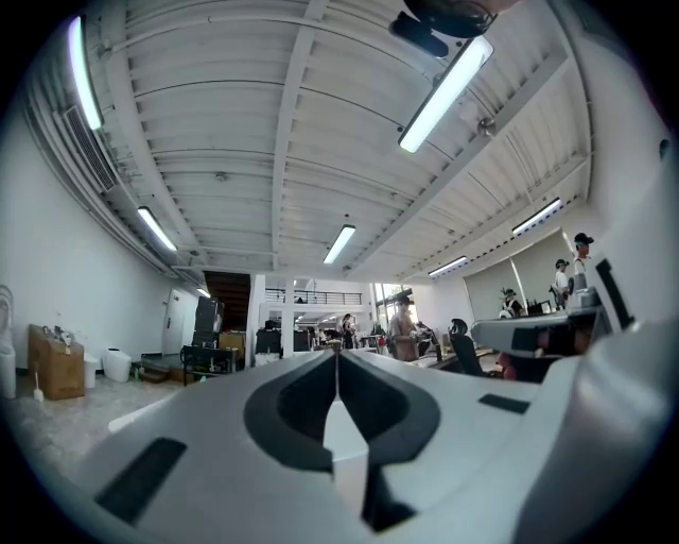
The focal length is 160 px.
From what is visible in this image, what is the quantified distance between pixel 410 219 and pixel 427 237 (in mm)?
1131

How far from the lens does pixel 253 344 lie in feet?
11.000

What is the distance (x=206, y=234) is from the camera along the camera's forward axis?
2449 mm

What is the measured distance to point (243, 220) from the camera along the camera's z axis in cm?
230.3

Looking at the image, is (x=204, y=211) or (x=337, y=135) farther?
(x=204, y=211)

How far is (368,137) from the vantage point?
1329mm

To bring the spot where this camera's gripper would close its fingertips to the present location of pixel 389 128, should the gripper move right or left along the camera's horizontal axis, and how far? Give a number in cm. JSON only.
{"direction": "right", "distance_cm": 49.5}

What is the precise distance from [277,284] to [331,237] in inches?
120.98

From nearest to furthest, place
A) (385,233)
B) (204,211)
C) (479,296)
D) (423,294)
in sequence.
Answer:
(204,211), (385,233), (479,296), (423,294)

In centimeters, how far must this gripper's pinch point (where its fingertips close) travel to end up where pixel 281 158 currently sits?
181.0

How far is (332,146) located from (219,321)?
4182 millimetres

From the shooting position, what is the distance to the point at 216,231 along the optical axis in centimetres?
243.3

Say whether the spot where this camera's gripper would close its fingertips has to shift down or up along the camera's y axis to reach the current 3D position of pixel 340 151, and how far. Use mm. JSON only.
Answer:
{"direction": "up", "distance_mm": 1342}

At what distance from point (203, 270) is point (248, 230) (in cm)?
217.8

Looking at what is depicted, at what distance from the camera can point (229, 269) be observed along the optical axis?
3391mm

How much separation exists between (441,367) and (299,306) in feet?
14.867

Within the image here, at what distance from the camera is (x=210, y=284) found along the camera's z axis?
361.0cm

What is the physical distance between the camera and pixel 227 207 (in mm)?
1997

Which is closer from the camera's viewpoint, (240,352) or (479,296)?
(240,352)

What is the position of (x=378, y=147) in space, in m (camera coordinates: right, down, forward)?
(0.418, -1.331, 1.427)

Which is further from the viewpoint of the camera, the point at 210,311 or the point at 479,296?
the point at 479,296

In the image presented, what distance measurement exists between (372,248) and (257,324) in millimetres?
3469

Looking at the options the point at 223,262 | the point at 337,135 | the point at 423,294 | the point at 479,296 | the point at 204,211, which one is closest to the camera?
the point at 337,135

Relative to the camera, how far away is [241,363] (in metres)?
2.901

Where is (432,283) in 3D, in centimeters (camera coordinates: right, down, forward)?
(362.7, 41.5, 571.4)

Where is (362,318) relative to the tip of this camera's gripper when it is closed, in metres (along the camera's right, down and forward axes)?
(0.817, 1.556, 5.378)

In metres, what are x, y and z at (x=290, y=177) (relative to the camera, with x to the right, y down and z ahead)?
(-0.585, -1.138, 1.728)
